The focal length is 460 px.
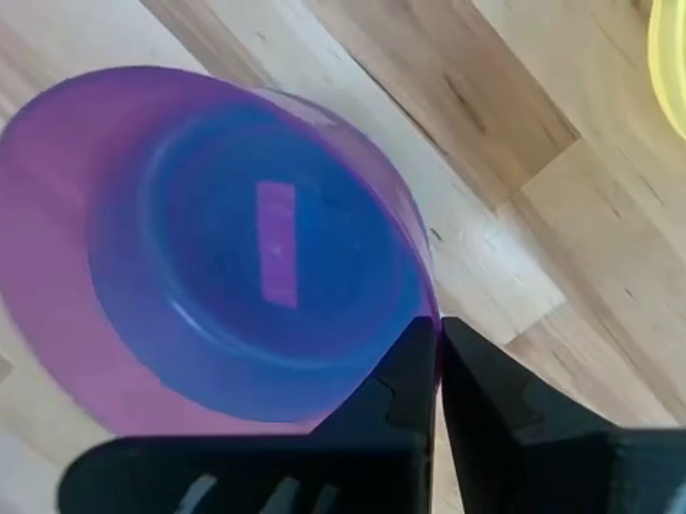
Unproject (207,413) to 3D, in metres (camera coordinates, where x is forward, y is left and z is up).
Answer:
(0.146, 0.040, -0.047)

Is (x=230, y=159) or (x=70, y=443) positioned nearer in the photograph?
(x=230, y=159)

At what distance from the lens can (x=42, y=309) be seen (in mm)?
139

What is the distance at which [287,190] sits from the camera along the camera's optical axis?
13.9cm

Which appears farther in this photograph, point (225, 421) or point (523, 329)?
point (523, 329)

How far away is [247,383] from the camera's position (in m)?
0.149

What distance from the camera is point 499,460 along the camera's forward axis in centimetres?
6.0

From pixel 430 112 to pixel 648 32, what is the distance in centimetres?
8.1

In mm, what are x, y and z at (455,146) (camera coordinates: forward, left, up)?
(176, -44, 43)

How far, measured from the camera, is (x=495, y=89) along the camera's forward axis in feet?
0.549

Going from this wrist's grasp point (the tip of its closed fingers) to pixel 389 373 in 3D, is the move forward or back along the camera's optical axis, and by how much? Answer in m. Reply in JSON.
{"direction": "back", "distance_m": 0.032}

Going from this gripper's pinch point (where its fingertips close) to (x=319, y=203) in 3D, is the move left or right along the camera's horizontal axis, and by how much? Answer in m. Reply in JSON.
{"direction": "left", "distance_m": 0.030}

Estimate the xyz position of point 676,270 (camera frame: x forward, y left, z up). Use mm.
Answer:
(173, -135, -6)

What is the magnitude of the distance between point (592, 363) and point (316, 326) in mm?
128

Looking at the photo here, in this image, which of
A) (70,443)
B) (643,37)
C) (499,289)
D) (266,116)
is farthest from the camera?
(70,443)

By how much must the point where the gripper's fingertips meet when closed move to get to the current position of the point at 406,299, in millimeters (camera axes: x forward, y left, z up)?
(27, 5, 6)

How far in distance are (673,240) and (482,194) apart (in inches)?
3.09

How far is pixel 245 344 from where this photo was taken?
15.2 centimetres

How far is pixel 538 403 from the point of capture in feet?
0.205

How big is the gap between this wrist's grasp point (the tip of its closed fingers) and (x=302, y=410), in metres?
0.057

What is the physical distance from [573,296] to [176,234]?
0.502 ft

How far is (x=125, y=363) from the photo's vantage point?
14.6cm

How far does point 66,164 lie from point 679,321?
22.5 centimetres

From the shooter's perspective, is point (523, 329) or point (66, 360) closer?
point (66, 360)

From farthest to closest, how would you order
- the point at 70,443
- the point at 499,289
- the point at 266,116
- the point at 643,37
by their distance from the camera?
the point at 70,443, the point at 499,289, the point at 643,37, the point at 266,116

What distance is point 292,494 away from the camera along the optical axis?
37mm

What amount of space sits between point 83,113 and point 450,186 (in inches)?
4.80
